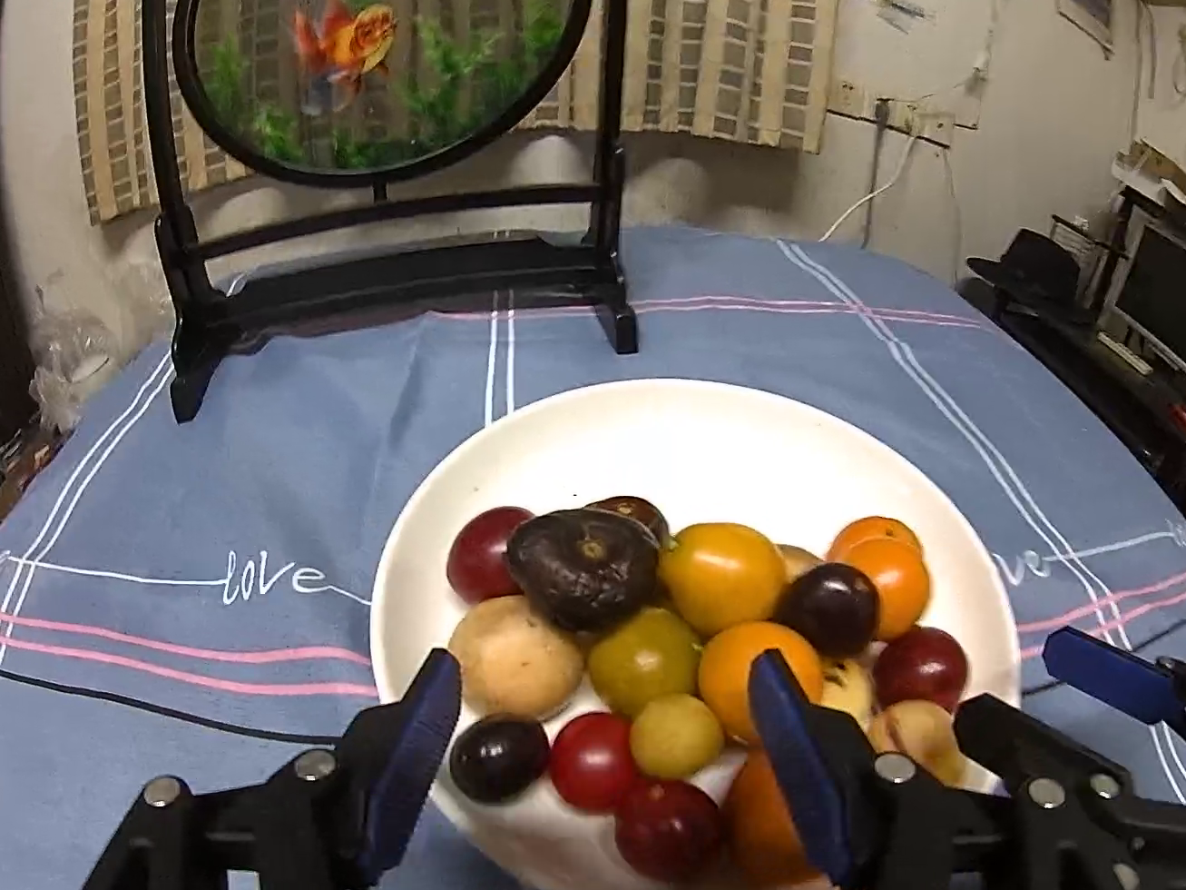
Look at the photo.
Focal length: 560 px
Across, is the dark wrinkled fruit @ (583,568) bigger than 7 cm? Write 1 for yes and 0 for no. 0
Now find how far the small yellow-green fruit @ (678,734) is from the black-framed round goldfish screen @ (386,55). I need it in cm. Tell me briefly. 42.5 cm
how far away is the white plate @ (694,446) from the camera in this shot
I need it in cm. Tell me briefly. 28.3 cm from the camera.
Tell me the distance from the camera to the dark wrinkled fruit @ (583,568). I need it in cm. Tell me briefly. It's 16.6 cm away.
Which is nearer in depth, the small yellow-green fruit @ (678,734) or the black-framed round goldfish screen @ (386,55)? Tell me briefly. The small yellow-green fruit is the nearer one.
